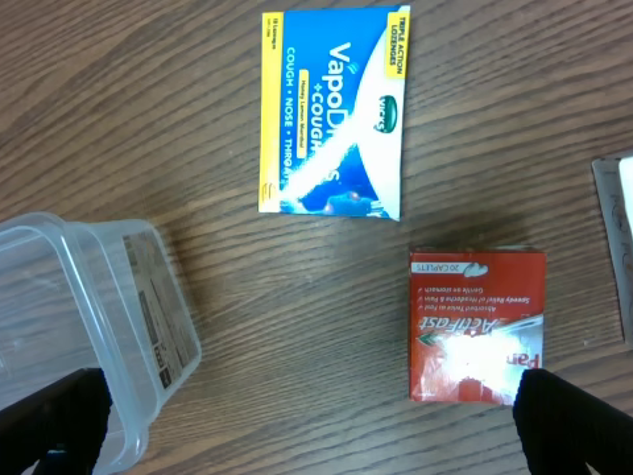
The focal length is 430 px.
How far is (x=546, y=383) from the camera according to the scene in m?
0.084

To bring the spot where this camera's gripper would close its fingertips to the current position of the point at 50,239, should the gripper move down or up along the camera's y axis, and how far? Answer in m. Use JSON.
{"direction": "up", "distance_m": 0.034}

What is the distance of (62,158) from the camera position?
0.983ft

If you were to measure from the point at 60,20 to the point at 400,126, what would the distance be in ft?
0.803

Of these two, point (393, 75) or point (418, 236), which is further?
point (418, 236)

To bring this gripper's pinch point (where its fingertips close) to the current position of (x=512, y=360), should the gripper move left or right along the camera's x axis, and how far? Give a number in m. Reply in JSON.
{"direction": "right", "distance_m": 0.108}

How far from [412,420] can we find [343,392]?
0.156 feet

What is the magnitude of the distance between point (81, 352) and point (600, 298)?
0.354m

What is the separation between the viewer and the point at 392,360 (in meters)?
0.278

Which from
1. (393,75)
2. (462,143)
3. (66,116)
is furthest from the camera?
(66,116)

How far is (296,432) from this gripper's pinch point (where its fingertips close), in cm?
22.6

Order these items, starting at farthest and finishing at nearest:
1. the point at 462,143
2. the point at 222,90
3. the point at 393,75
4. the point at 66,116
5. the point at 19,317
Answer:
the point at 19,317
the point at 66,116
the point at 222,90
the point at 462,143
the point at 393,75

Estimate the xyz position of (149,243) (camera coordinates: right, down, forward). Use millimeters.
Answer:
(-106, 4, 268)

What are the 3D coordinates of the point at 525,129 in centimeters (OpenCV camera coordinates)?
(11.9, -6.1, 24.6)

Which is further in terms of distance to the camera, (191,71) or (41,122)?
(41,122)

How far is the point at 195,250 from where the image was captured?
0.291 m

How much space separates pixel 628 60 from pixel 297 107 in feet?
0.593

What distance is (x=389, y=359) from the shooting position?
278 mm

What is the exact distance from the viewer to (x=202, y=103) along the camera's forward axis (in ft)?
0.907

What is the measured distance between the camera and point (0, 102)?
0.991ft

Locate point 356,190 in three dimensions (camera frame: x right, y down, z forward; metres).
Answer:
(0.022, -0.026, 0.240)

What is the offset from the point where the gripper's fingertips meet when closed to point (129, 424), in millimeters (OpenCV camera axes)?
(-87, 55, 108)

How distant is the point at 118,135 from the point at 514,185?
258mm

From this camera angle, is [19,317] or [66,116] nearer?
[66,116]

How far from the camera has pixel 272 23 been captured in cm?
23.4

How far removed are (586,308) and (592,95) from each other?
0.397 ft

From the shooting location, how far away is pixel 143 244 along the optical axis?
0.852 feet
